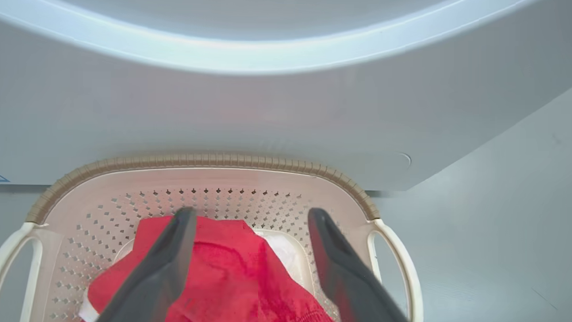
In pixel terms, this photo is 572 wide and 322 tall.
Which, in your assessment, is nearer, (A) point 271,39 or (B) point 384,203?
(A) point 271,39

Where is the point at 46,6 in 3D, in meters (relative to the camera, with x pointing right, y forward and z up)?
(-0.130, 0.144, 0.085)

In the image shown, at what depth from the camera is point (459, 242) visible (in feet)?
1.411

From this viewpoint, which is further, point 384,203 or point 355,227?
point 384,203

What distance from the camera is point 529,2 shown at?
7.39 inches

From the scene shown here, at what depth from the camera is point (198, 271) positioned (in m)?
0.213

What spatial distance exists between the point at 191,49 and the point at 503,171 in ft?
1.914

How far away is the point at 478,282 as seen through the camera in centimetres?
40.6

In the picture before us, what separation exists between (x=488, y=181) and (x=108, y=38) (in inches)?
23.01

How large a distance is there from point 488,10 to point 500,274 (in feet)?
1.325

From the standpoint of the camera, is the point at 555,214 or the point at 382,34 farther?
the point at 555,214

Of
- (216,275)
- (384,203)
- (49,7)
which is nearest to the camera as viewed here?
(49,7)

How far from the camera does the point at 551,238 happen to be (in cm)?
48.9

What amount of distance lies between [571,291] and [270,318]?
0.534m

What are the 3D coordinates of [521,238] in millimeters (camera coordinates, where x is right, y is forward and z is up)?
(383, 469, -127)

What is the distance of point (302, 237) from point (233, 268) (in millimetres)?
97

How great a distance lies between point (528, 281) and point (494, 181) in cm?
16.8

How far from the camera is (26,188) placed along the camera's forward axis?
29.8 centimetres

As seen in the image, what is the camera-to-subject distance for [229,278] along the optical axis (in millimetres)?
220

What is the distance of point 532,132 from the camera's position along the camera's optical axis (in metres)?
0.616

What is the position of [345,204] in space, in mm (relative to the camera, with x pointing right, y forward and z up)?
(51, 243, -38)

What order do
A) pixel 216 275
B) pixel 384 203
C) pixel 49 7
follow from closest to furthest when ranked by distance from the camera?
pixel 49 7 → pixel 216 275 → pixel 384 203

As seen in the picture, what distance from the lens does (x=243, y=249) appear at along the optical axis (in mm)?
239
